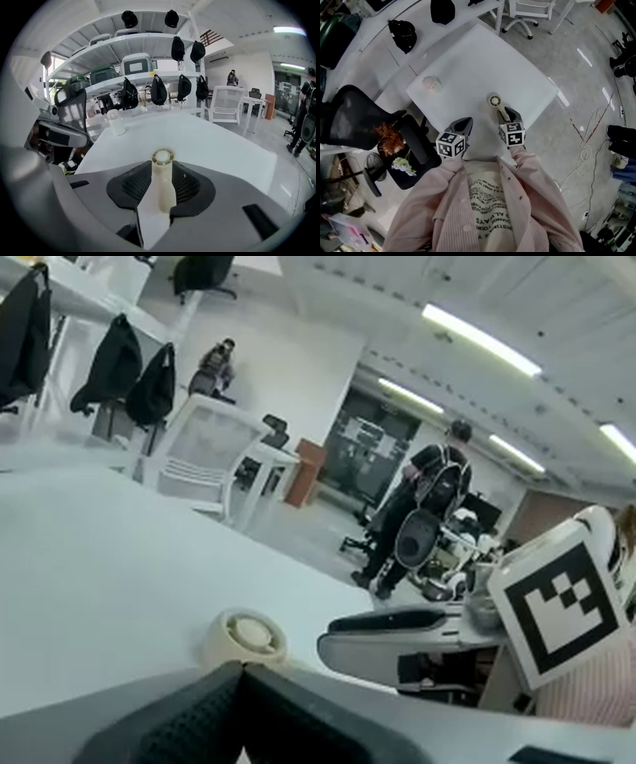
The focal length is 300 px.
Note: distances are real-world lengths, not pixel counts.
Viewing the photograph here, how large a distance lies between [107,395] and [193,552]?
471 mm

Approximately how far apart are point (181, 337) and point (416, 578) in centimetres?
371.2

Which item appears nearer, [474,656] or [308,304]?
[474,656]

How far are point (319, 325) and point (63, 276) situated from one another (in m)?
4.346

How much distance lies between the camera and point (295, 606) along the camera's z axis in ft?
1.409

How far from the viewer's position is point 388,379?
179.24 inches

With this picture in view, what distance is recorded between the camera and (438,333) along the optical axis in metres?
3.027

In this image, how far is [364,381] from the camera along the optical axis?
14.874 ft

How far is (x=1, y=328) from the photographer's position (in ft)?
0.884

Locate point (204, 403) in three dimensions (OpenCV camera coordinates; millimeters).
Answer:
(-401, -396, 1017)

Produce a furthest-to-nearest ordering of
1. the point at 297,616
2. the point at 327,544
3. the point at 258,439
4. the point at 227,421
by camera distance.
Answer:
the point at 327,544
the point at 258,439
the point at 227,421
the point at 297,616

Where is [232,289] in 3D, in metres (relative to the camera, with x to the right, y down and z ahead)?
(-1.077, -3.240, 3.748)

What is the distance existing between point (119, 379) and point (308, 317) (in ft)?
13.952

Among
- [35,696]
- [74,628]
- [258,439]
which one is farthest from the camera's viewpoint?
[258,439]

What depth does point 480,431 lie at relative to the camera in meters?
4.950

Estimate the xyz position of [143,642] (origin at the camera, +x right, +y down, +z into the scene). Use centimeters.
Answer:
(-14.7, 11.8, 22.0)

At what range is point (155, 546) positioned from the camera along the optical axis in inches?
14.68

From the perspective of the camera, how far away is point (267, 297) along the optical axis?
379.4 centimetres

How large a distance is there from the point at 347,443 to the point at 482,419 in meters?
2.276

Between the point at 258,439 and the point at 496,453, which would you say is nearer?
the point at 258,439

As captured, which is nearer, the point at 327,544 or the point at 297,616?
the point at 297,616

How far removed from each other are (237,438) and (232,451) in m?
0.086

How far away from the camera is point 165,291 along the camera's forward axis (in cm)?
355.0
